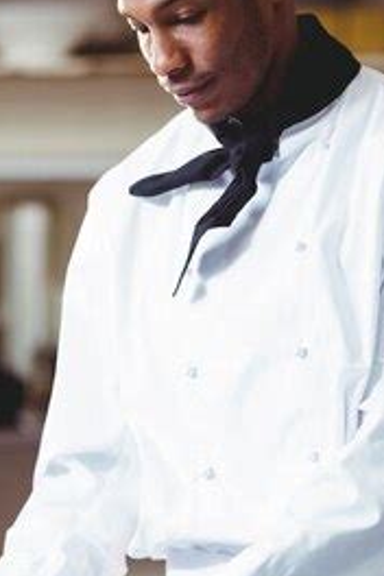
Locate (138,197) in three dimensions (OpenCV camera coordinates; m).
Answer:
(-0.06, -0.11, 2.45)

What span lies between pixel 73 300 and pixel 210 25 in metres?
0.44

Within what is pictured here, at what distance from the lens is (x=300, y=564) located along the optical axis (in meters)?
2.02

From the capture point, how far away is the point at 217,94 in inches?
89.5

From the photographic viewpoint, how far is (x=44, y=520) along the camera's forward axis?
2.37 meters

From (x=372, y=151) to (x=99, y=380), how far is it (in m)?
0.44

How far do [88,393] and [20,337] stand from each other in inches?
125

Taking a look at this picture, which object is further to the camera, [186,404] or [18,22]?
[18,22]

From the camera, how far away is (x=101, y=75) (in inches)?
222

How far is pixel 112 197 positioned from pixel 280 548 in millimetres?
636

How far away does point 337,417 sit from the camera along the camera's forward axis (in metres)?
2.23

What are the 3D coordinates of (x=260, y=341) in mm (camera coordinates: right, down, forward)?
(76, 59, 2297)

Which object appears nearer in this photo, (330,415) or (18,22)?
(330,415)

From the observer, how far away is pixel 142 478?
243 cm

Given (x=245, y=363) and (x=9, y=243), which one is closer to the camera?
(x=245, y=363)

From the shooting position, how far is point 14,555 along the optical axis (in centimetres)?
230

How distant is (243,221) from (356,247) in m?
0.16

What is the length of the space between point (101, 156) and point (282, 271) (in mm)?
3443

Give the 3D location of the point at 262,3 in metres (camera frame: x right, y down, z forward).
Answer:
(0.08, -0.32, 2.31)

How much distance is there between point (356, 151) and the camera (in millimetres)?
2316

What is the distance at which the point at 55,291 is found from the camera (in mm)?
5804
